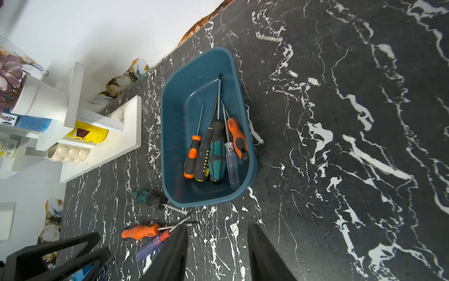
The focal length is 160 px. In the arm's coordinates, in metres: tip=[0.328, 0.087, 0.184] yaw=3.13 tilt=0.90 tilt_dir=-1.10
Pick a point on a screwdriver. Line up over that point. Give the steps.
Screwdriver: at (190, 159)
Going straight down, the gripper lands at: (275, 211)
Error right in the picture ~ -0.143 m
Error up in the picture ~ 0.080 m
Picture right, in the arm's axes = (cos(yaw), sin(yaw)) = (cos(3.13), sin(3.13)) = (-1.000, 0.012)
Picture up, in the arm's axes = (-sin(yaw), cos(yaw)) = (-0.012, -1.000)
Move = error right * picture right + error up * picture up = -0.143 * (-1.000, 0.012) + 0.080 * (-0.012, -1.000) = (0.142, -0.082) m
Goal = tip + move = (0.328, 0.087) + (0.142, -0.082) = (0.470, 0.005) m
Distance to move = sqrt(0.142**2 + (-0.082)**2) = 0.164 m
Already lined up (within 0.02 m)? 0.164 >= 0.02, so no
